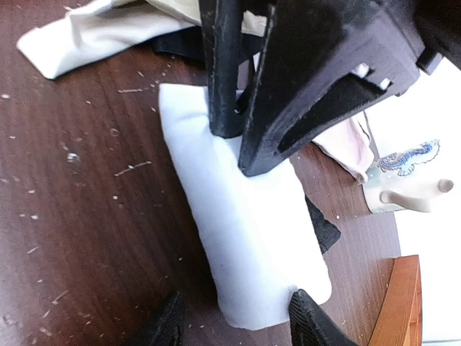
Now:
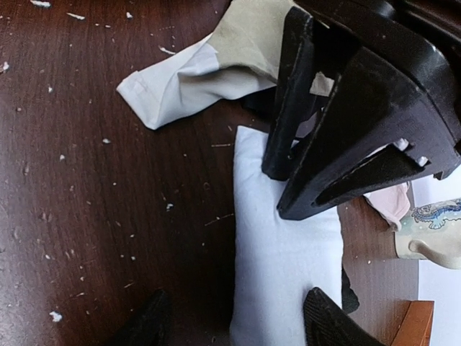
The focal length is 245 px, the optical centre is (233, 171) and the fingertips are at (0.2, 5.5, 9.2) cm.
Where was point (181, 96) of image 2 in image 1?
[80, 42]
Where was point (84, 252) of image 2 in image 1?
out of view
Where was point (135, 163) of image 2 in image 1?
[34, 114]
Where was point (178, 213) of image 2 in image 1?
[82, 162]
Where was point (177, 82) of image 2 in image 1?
[72, 27]
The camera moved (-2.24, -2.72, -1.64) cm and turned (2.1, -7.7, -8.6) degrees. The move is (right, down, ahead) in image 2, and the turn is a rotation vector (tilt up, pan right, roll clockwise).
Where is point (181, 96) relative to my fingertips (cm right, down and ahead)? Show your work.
In image 1: (80, 42)
Lens distortion: too large to triangulate
Estimated depth ≈ 11.0 cm
Right of the camera ≈ -2.5 cm
Down from the camera ≈ -3.5 cm
From the fingertips = (right, down, depth) - fingertips = (-2.5, -3.5, 11.0) - (0.2, 5.5, 9.2) = (-2.7, -9.0, 1.8) cm
If I closed now, would that point be between the fingertips? no
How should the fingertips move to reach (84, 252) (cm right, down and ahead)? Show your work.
In image 1: out of view, so can't triangulate
Estimated depth ≈ 8.0 cm
Right of the camera ≈ -5.9 cm
Down from the camera ≈ 3.2 cm
From the fingertips = (right, down, depth) - fingertips = (-5.9, 3.2, 8.0) - (0.2, 5.5, 9.2) = (-6.1, -2.3, -1.2) cm
If I closed now, would that point be between the fingertips? no
